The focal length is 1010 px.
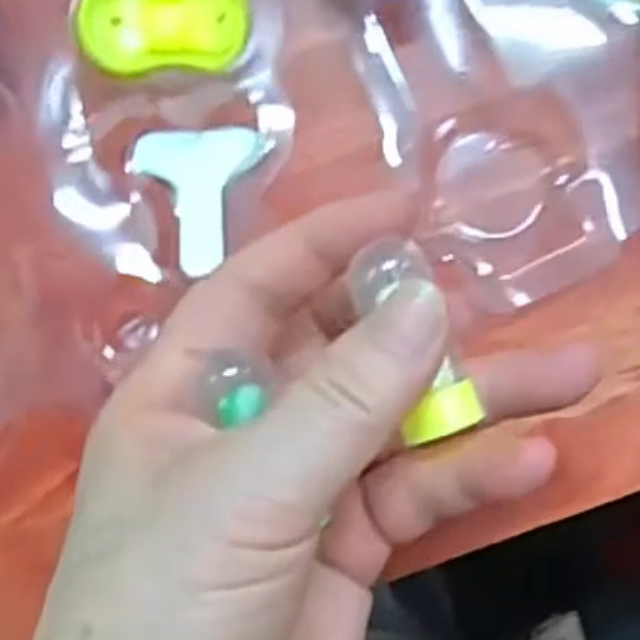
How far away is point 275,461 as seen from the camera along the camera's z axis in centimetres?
19.5

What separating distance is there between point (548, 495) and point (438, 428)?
0.079m

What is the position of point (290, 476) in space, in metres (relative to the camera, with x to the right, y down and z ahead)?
(-0.005, 0.030, 0.193)

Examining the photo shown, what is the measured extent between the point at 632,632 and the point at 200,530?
19.2 centimetres

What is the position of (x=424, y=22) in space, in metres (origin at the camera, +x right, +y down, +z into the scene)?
(0.030, -0.085, 0.287)

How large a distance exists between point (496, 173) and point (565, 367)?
3.26 inches

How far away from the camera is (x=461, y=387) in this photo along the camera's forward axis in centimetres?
22.2

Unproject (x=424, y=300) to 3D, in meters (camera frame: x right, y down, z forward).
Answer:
(0.022, -0.004, 0.207)

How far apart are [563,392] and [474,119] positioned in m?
0.099

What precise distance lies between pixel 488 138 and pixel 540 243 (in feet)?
0.113

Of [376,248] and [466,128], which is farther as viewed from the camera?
[466,128]

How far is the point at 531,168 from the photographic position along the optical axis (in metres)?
0.288

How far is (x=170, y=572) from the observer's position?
0.186 meters

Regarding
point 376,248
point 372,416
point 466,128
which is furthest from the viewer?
point 466,128

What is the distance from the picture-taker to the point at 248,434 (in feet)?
0.654

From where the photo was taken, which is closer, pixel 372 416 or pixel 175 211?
pixel 372 416

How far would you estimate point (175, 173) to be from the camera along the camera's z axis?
0.297 meters

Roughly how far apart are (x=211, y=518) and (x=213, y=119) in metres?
0.146

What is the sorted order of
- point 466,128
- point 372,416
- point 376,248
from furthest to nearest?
point 466,128 → point 376,248 → point 372,416

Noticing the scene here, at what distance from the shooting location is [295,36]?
0.967 ft

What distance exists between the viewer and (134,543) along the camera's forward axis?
0.193 metres

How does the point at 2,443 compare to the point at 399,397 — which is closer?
the point at 399,397

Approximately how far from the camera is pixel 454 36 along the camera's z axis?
289 mm
